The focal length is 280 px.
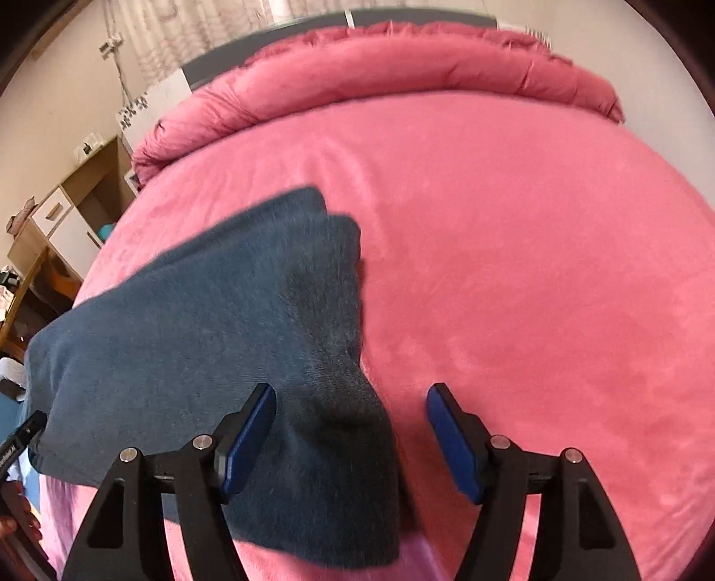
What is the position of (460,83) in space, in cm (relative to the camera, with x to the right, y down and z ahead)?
(27.7, -58.3, 49.1)

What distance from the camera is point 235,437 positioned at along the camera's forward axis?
0.08 meters

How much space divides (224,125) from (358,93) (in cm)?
36.2

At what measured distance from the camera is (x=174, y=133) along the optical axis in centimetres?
57.2

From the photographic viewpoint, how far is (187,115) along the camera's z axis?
1.832 feet

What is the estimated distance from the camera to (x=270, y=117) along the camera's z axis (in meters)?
0.56

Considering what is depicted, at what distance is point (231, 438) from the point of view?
77 millimetres

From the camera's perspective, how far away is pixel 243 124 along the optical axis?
1.879 ft

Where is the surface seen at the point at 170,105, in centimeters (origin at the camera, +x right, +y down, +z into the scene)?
(-112.6, -127.6, 108.3)

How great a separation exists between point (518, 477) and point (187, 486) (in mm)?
90

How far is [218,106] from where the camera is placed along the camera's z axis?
0.54m

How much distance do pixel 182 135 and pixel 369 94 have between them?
1.756ft

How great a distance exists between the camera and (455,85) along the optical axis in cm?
49.7

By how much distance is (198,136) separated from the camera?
578mm

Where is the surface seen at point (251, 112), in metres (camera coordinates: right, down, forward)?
(-0.260, -0.512, 0.547)
